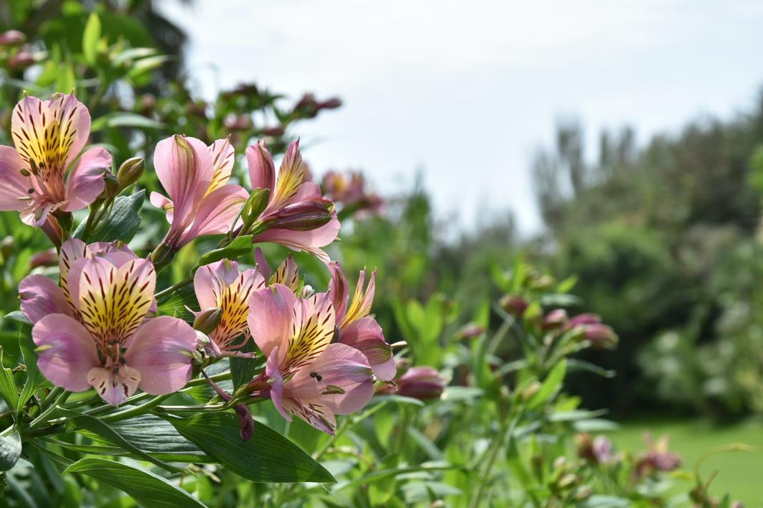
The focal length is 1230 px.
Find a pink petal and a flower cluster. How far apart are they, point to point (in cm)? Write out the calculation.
Pink petal: at (183, 173), depth ≈ 44.0 cm
Flower cluster: at (228, 292), depth ≈ 42.0 cm
Gap across the image ≈ 4.6 cm
Depth gap = 44.0 - 42.0 = 2.0 cm
Straight-line distance = √(gap across the image² + depth gap²) = √(4.6² + 2.0²) = 5.0 cm
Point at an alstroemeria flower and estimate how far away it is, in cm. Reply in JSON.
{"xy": [106, 326], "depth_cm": 40.2}
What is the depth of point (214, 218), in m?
0.451
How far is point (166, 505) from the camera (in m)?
0.414
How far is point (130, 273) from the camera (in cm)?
39.7
